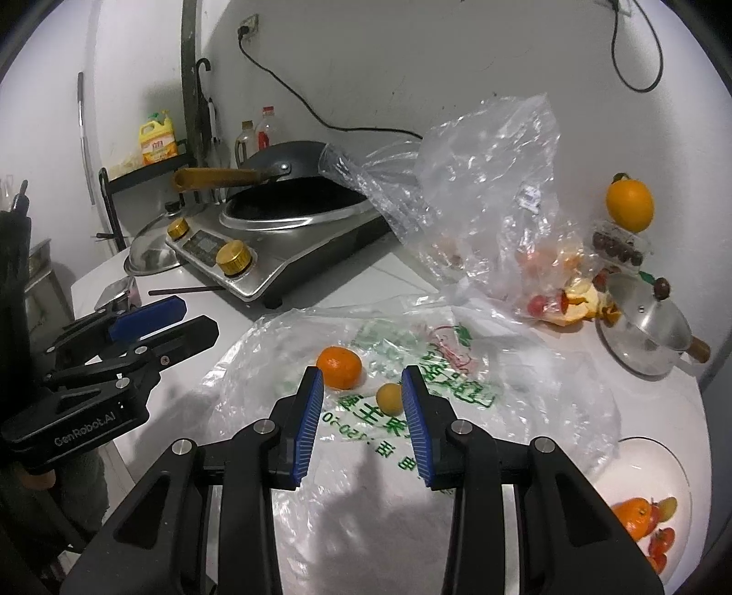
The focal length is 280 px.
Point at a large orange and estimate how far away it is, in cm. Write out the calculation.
Position in the image: (339, 364)
Edges: (316, 360), (359, 375)
Size in pixels = sqrt((359 - 316)^2 + (375 - 360)^2) = 46 px
Actual size ≈ 4.0 cm
Depth = focal length * actual size / size in pixels = 280 * 4.0 / 46 = 24.3 cm
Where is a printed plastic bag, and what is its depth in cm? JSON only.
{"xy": [362, 525], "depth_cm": 15.0}
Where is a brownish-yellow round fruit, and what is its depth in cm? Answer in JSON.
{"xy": [390, 393], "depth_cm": 22.5}
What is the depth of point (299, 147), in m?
0.470
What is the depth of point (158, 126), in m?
0.685
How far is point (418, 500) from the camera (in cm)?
16.4
